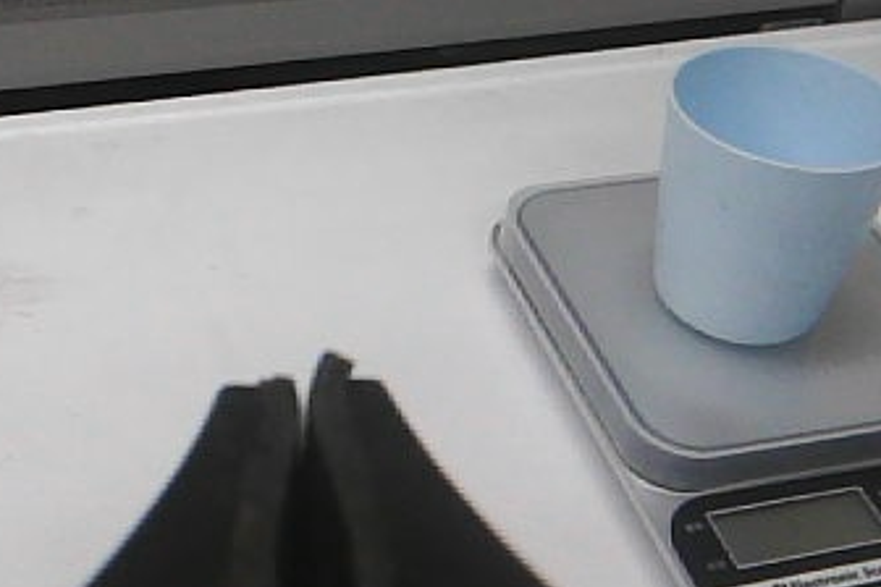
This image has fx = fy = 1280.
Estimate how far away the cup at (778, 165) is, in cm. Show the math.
Actual span ≈ 10.2 cm
Opposite edges: (734, 343), (807, 53)
Span in the image = √((807 - 734)² + (343 - 53)²) = 299 px
Depth = focal length · actual span / span in the image = 1280 · 10.2 / 299 = 43.7 cm
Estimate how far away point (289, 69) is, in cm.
65.6
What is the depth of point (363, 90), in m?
0.644
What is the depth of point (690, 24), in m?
0.703
